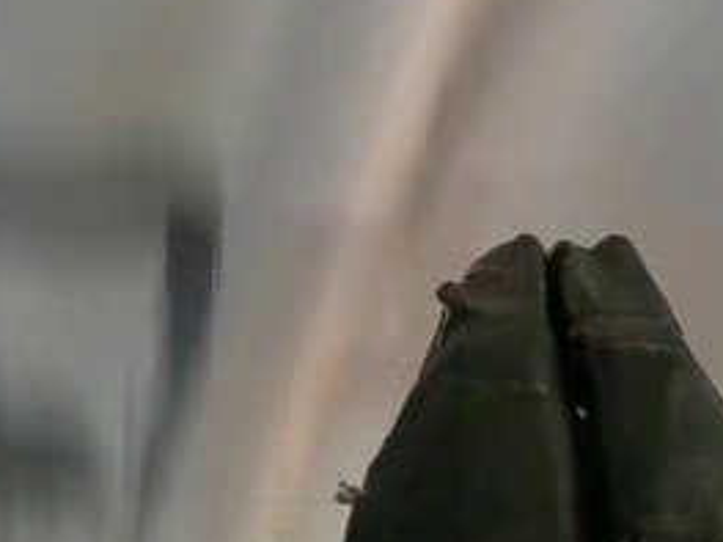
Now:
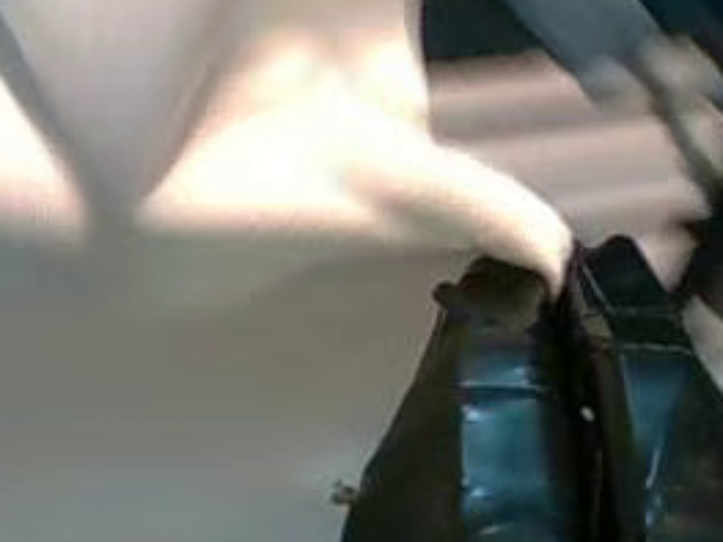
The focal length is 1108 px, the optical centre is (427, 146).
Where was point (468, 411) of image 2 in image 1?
on the gripper
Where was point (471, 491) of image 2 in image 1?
moved
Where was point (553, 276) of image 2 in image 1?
on the gripper
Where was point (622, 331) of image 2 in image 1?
on the gripper
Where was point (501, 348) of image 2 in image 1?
on the gripper
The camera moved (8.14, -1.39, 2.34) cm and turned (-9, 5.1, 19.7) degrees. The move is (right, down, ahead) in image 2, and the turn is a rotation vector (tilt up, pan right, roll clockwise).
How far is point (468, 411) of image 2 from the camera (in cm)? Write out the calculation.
Match in image 1: it moves with the camera, so can't triangulate
Depth by eye ≈ 8.0 cm
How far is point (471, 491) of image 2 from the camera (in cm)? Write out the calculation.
Match in image 1: it moved, so can't triangulate
Depth by eye ≈ 7.5 cm
